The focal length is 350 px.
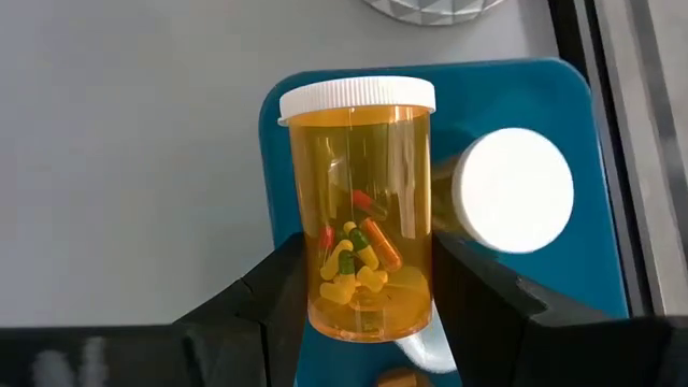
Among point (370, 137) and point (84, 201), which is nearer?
point (370, 137)

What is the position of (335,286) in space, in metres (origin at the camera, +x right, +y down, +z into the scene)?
(-0.002, 0.025, 0.092)

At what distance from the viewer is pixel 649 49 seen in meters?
0.219

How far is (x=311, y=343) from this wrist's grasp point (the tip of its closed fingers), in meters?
0.088

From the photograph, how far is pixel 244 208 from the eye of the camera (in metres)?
0.179

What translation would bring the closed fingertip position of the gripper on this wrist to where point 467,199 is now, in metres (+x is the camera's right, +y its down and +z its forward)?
(0.034, -0.015, 0.016)

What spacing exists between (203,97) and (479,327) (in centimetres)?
16.6

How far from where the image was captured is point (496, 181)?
0.127 metres

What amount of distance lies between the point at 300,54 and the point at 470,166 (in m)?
0.114

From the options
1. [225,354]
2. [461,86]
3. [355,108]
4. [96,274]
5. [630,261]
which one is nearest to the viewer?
[225,354]

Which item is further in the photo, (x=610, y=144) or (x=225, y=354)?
(x=610, y=144)

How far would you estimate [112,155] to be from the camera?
0.565 feet

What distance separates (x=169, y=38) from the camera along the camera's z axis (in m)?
0.181

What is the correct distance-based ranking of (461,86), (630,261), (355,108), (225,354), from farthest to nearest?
1. (630,261)
2. (461,86)
3. (355,108)
4. (225,354)

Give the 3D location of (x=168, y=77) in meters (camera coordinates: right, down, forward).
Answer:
(-0.089, -0.058, 0.179)

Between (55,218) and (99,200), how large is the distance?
0.021 meters

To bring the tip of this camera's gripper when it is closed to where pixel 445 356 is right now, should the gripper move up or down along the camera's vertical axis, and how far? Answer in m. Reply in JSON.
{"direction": "down", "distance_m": 0.041}

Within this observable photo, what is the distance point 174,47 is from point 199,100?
31 millimetres

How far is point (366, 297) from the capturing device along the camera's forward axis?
91mm

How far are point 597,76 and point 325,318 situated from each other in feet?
0.677

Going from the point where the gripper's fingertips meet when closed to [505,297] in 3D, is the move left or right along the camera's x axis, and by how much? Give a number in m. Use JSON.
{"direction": "right", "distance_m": 0.021}

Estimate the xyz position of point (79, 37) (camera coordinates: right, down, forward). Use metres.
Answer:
(-0.133, -0.077, 0.175)

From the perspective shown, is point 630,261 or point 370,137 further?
point 630,261

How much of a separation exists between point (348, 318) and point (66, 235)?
154 mm

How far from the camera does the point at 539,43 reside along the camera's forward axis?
21.0cm

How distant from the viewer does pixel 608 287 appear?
0.134m

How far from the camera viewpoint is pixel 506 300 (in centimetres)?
6.6
